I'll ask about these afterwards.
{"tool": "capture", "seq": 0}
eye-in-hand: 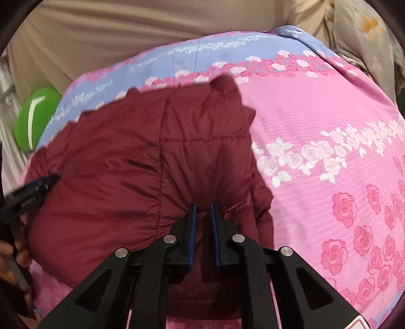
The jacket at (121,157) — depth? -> 14.3 cm
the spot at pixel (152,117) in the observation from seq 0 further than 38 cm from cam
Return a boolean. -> false
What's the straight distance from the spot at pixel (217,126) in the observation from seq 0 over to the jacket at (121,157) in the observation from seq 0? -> 9.9 cm
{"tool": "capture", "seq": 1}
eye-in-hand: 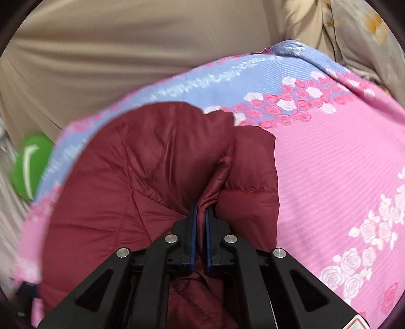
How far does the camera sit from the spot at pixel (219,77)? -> 36.6 cm
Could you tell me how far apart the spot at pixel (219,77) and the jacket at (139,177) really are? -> 36.6 cm
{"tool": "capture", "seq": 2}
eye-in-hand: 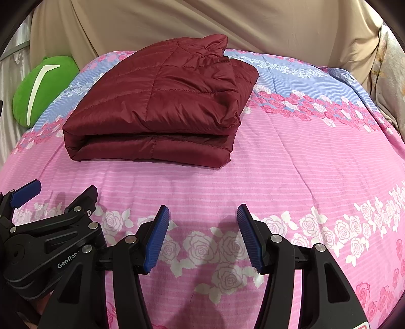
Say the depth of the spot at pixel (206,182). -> 15.1 cm
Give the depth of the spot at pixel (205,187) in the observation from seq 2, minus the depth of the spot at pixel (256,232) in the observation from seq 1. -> 6.0 cm
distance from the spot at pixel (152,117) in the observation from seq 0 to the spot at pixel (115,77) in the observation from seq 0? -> 51.3 cm
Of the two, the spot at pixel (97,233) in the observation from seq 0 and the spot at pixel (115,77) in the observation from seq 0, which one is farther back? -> the spot at pixel (115,77) in the observation from seq 0
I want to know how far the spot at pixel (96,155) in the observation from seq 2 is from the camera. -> 16.6 cm
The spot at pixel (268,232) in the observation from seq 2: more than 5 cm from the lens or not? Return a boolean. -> true
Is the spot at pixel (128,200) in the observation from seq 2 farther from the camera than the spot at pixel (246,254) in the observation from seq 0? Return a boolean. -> true
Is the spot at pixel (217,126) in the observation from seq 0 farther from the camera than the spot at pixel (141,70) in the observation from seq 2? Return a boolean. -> false
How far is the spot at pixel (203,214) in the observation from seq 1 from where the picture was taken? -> 10.2 cm
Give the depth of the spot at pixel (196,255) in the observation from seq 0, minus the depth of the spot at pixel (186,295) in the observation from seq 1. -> 2.2 cm
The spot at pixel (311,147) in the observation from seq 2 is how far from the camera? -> 18.6 cm
